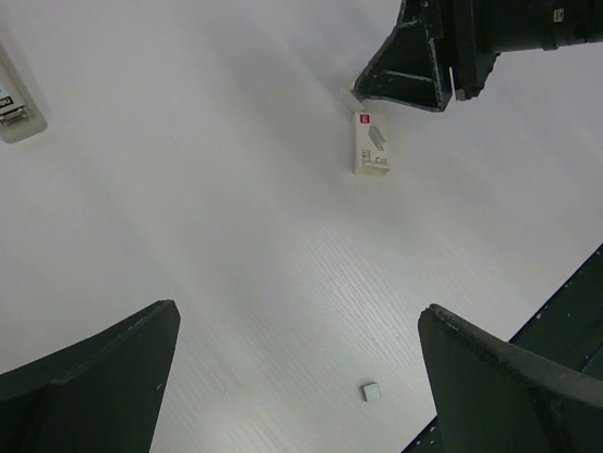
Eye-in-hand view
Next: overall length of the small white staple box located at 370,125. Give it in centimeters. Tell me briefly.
5.4 cm, roughly.
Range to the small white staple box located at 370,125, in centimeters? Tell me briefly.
Close to 36.9 cm.
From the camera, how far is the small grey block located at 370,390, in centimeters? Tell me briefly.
33.2 cm or so.
